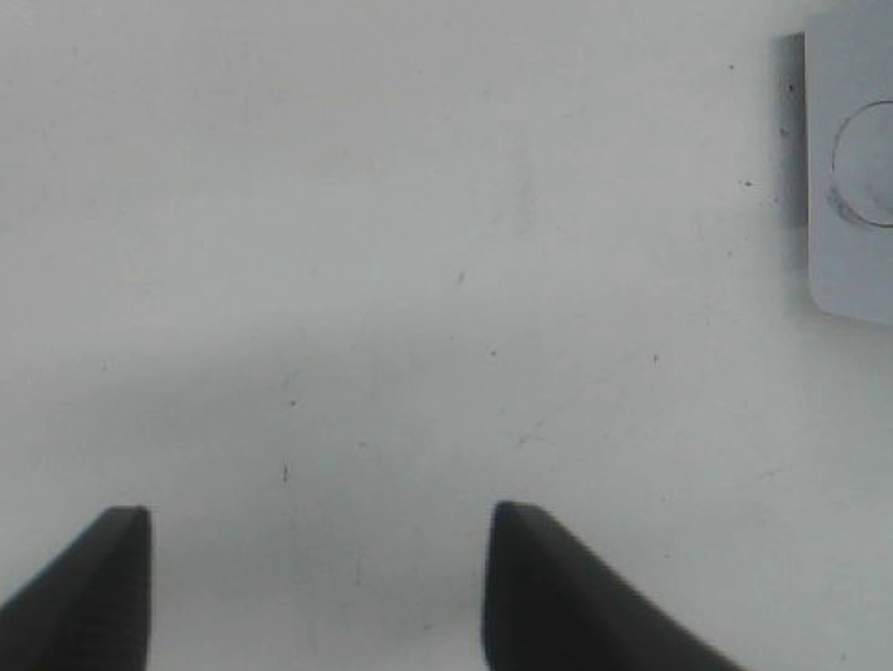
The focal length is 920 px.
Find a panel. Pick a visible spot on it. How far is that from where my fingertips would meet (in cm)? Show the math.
Where the fingertips would meet: pixel (322, 572), depth ≈ 12.0 cm
Panel: pixel (857, 168), depth ≈ 27.4 cm
Forward = object depth − fingertip depth = 27.4 − 12.0 = 15.4 cm
Right of the fingertips ≈ 15.8 cm
Down from the fingertips ≈ -8.0 cm
Total distance = √(forward² + right² + down²) = √(15.4² + 15.8² + (-8.0)²) = 23.5 cm
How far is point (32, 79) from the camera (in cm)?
24.5
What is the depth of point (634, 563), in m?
0.323
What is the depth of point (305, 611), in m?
0.293
